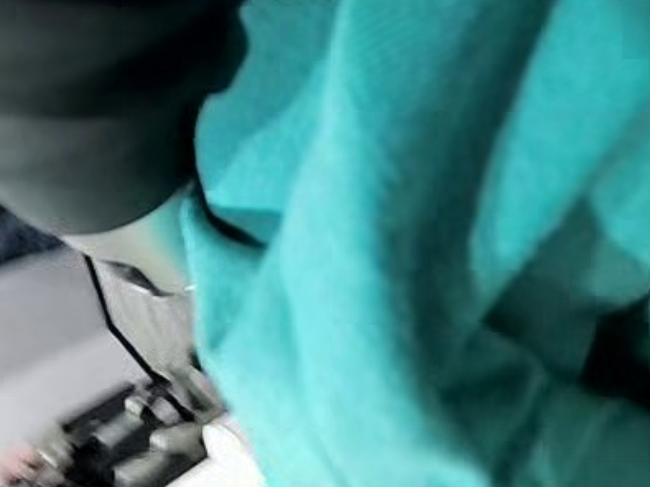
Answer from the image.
The teal cloth at column 512, row 208 has a depth from the camera of 3.1 inches.
The z-distance from the camera to the surface at column 356, row 216 is 3.0 inches.
The distance from the camera to the surface at column 403, row 395 is 3.2 inches.
The range from the camera to the surface at column 430, row 371 is 3.2 inches.
